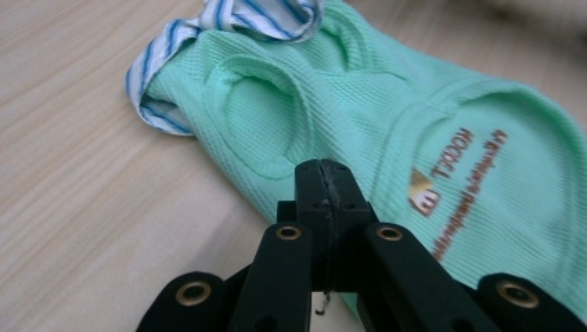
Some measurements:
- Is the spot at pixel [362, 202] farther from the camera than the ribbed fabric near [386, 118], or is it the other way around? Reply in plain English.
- I think the ribbed fabric near [386, 118].
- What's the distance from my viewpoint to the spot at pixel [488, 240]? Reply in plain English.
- It's about 6.2 in away.
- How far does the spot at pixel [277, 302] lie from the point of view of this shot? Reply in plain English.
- Somewhere near 2.0 in.
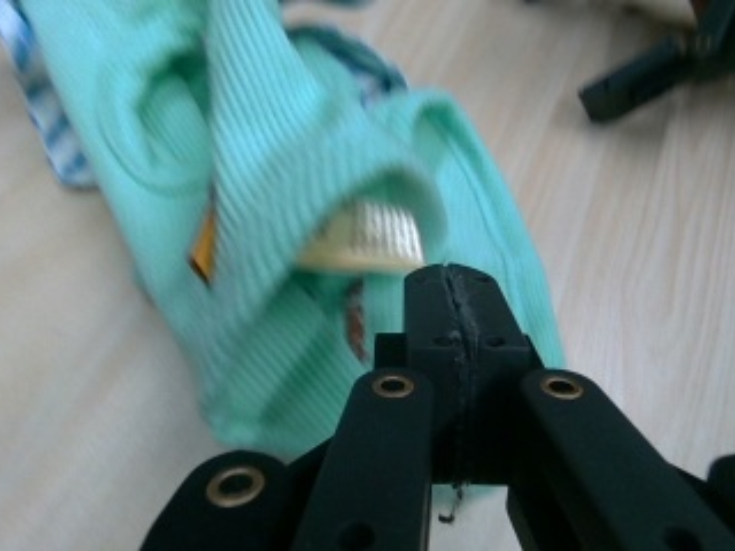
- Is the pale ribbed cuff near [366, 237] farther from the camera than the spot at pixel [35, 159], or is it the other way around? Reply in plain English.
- I think the spot at pixel [35, 159].
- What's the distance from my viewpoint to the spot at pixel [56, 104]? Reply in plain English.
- It's about 7.3 in away.
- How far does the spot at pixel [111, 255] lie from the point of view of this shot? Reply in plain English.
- Somewhere near 6.4 in.
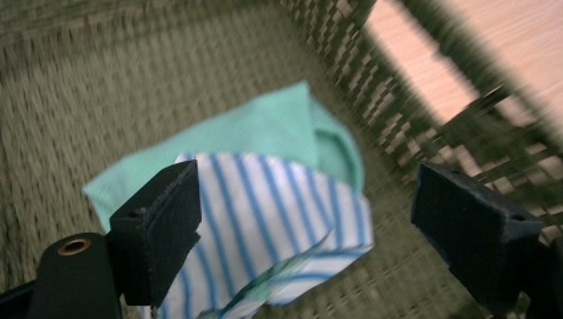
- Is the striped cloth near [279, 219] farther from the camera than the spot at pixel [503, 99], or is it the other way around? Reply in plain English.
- I think the striped cloth near [279, 219].
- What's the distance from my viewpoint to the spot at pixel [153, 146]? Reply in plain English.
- It's about 8.4 in away.
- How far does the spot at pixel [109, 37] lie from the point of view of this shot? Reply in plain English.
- Somewhere near 9.7 in.
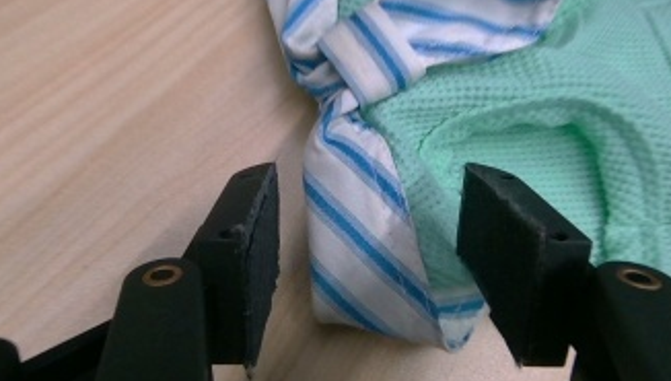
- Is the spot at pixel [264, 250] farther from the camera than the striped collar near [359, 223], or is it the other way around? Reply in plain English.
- I think the striped collar near [359, 223].
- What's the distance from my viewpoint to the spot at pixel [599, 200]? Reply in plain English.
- It's about 5.6 in away.
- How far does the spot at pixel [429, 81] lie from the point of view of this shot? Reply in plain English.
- Somewhere near 5.0 in.
